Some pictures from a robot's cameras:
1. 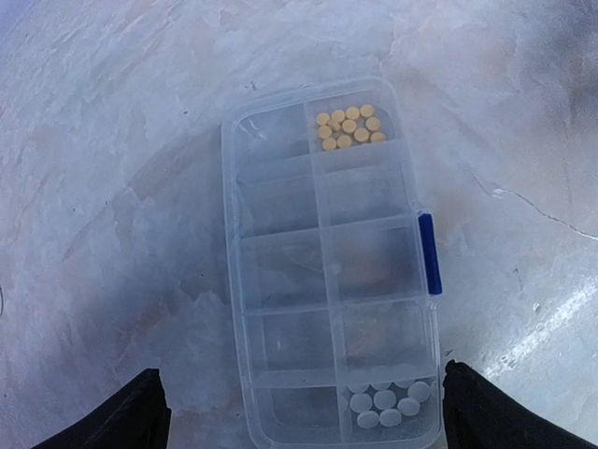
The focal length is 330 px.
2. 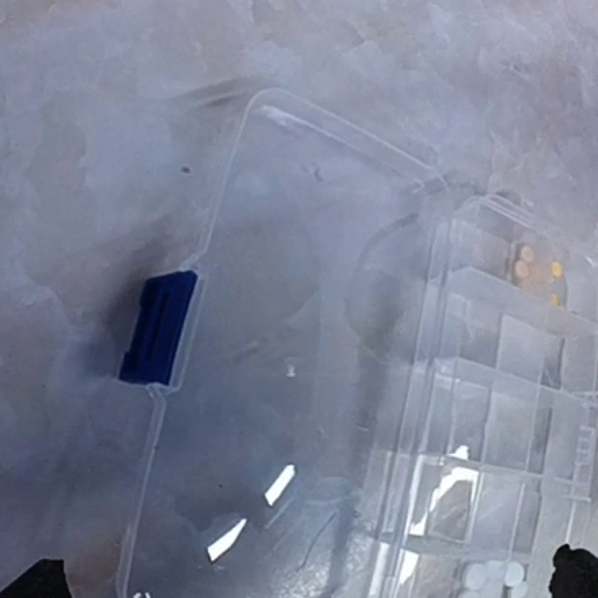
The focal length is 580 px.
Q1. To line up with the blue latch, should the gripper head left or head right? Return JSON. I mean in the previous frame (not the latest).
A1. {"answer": "right"}

